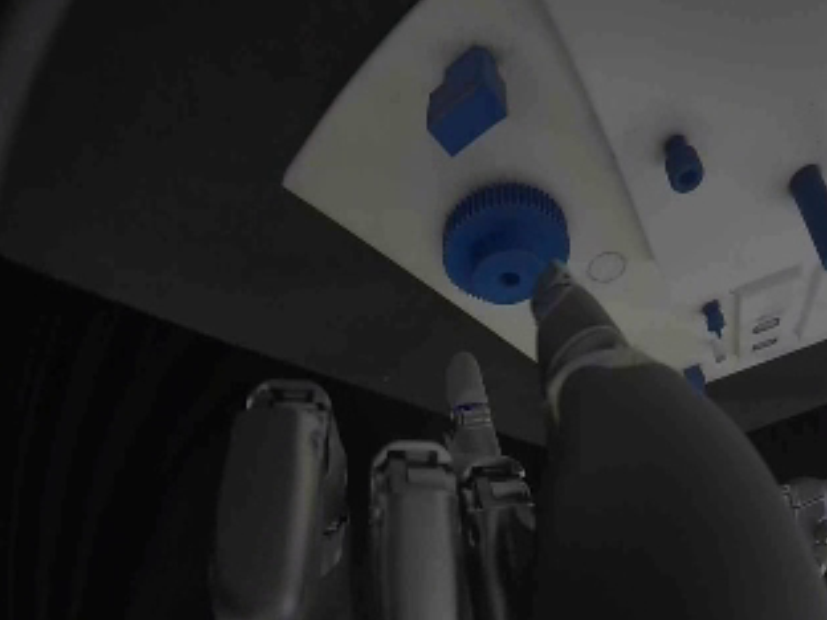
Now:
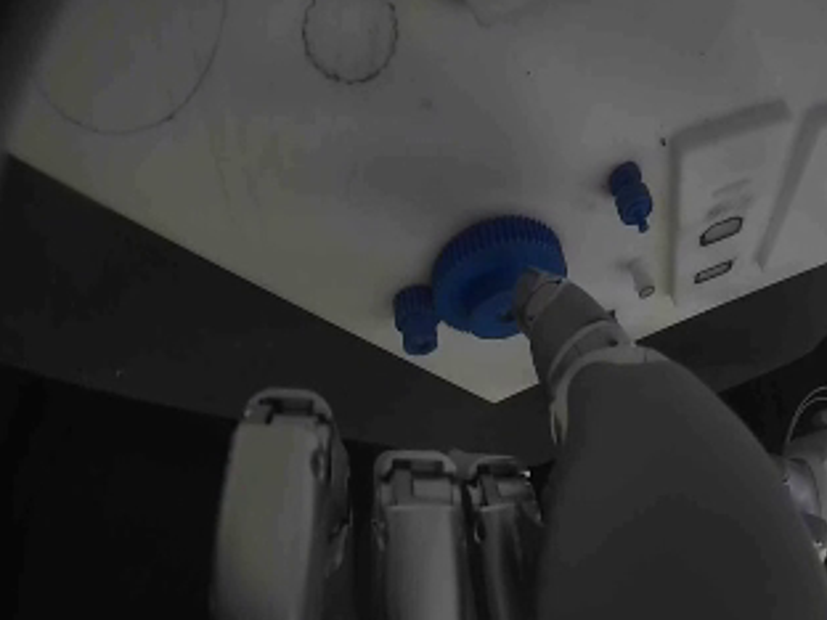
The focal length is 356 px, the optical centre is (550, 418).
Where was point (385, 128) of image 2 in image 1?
[606, 295]
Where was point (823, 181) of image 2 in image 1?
out of view
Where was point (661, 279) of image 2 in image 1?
[731, 350]
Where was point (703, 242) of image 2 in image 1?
[755, 332]
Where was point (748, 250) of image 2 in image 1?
[788, 328]
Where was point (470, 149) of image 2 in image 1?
[639, 302]
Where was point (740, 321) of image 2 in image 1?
[791, 368]
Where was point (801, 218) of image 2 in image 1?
[821, 313]
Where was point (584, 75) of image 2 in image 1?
[694, 275]
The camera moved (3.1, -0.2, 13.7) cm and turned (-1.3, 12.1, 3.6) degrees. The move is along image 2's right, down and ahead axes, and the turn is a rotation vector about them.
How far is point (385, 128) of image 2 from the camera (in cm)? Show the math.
Same point in image 1: (606, 295)
Lens distortion: too large to triangulate
Estimated depth ≈ 8.2 cm
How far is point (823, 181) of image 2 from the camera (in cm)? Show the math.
Same point in image 1: out of view, so can't triangulate
Estimated depth ≈ 13.5 cm
